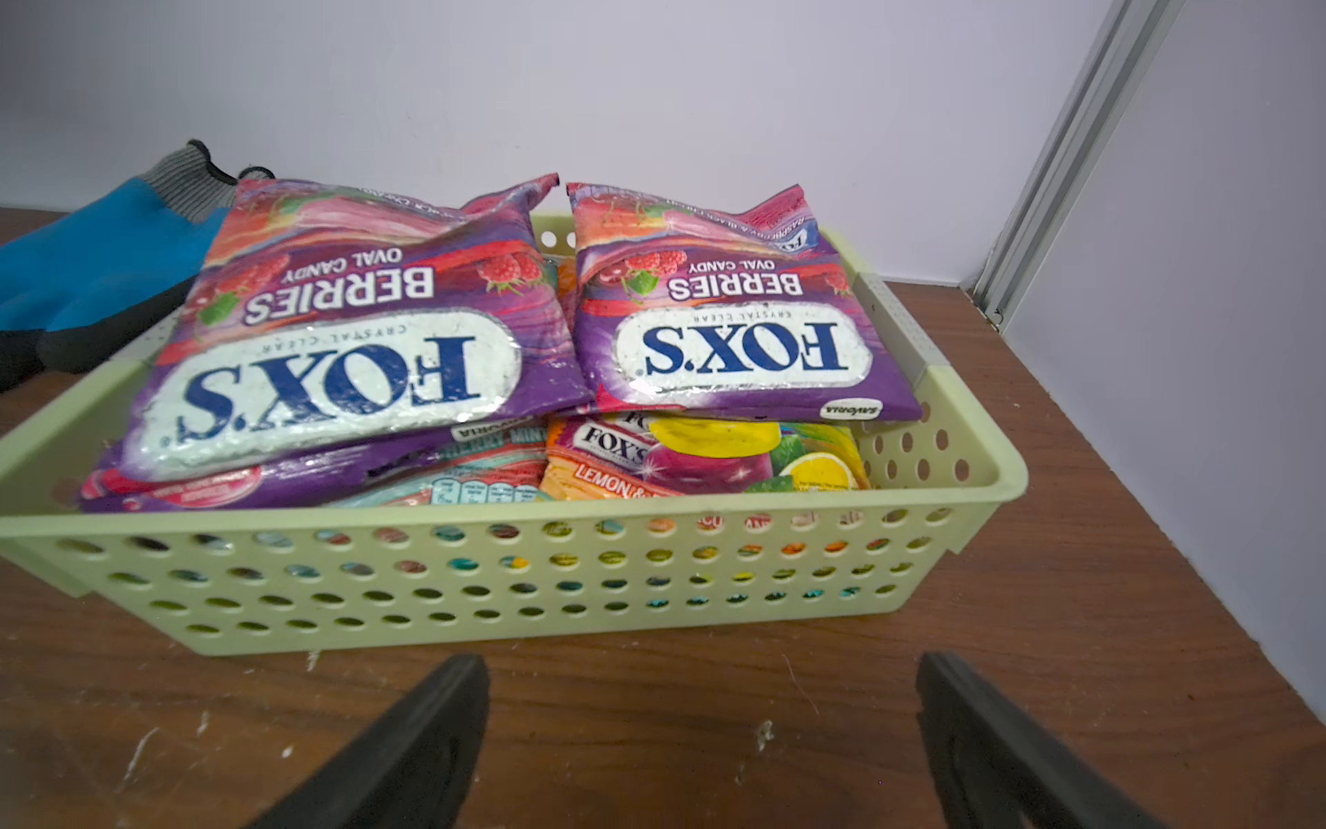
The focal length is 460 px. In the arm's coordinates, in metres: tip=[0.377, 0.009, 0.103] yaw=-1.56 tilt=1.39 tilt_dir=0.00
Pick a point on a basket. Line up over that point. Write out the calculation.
Basket: pixel (246, 579)
Spot straight below the gripper: (674, 820)
Gap right in the picture ≈ -0.132 m
Gap up in the picture ≈ 0.038 m
Picture right, in the arm's axes = (cos(yaw), sin(yaw)) = (cos(-1.56), sin(-1.56)) = (0.011, -1.000)
Picture up, in the arm's axes = (-sin(yaw), cos(yaw)) = (1.000, 0.011)
Move = gap right · picture right + gap up · picture up = -0.132 · (0.011, -1.000) + 0.038 · (1.000, 0.011) = (0.037, 0.132) m
Target = tip + move = (0.377, 0.009) + (0.037, 0.132) = (0.414, 0.141) m
Distance to move = √(0.037² + 0.132²) = 0.137 m
Lined up to begin with (within 0.02 m)? 0.137 ≥ 0.02, so no
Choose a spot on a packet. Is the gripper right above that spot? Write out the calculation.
Packet: pixel (370, 318)
Spot straight below the gripper: (674, 820)
Gap right in the picture ≈ -0.108 m
Gap up in the picture ≈ 0.099 m
Picture right, in the arm's axes = (cos(yaw), sin(yaw)) = (cos(-1.56), sin(-1.56)) = (0.011, -1.000)
Picture up, in the arm's axes = (-sin(yaw), cos(yaw)) = (1.000, 0.011)
Move = gap right · picture right + gap up · picture up = -0.108 · (0.011, -1.000) + 0.099 · (1.000, 0.011) = (0.098, 0.109) m
Target = tip + move = (0.377, 0.009) + (0.098, 0.109) = (0.475, 0.118) m
Distance to move = √(0.098² + 0.109²) = 0.147 m
Lined up (within 0.02 m)? 0.147 ≥ 0.02, so no
